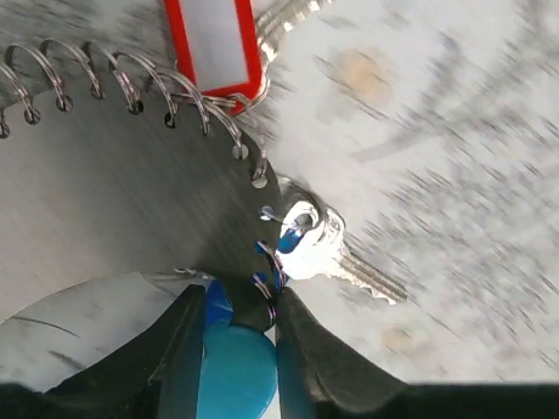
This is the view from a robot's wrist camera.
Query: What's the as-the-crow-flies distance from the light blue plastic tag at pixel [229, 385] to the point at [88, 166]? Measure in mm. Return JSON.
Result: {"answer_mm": 76}
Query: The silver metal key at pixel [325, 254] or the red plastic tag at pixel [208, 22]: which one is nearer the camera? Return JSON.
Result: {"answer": "red plastic tag"}
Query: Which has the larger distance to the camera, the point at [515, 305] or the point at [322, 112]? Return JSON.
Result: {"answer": "point at [515, 305]"}
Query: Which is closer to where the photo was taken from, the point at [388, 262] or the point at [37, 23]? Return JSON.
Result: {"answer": "point at [37, 23]"}
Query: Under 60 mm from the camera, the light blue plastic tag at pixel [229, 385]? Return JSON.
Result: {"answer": false}
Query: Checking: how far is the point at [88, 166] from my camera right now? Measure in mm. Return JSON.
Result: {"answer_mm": 129}
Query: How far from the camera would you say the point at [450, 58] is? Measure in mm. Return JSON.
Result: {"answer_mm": 138}
